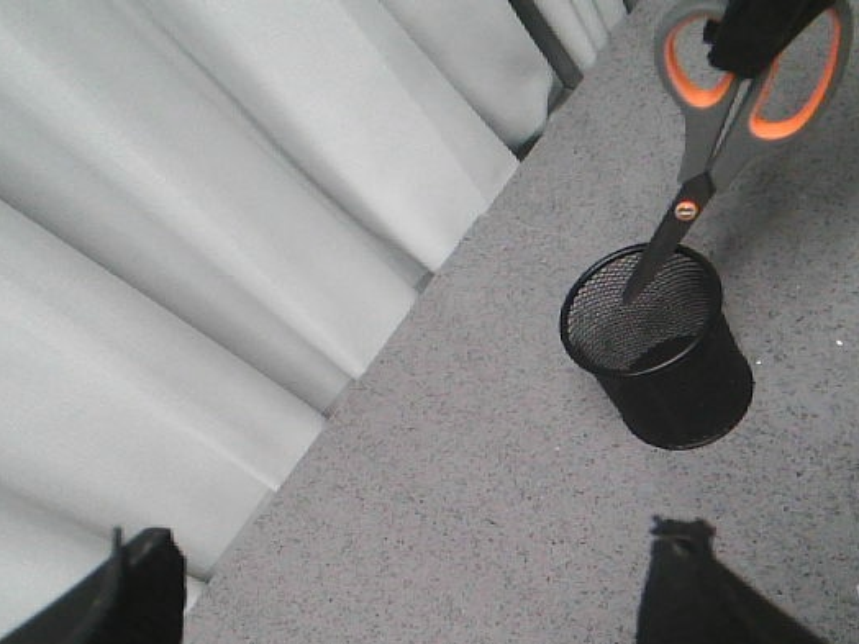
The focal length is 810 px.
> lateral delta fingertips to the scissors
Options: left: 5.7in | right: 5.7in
right: 5.7in
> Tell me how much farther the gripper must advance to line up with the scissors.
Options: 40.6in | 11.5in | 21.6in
11.5in
